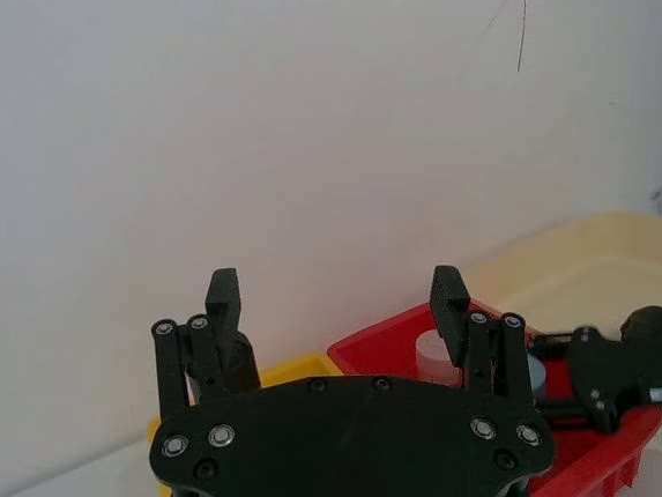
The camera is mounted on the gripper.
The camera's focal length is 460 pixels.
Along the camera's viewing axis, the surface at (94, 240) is 40.0cm out.
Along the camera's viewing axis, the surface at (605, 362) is 30.4cm out.
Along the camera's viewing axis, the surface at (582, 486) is 28.7cm out.
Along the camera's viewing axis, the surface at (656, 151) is 77.3cm out.
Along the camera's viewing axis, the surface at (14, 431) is 42.0cm out.
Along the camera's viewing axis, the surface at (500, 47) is 55.4cm out.
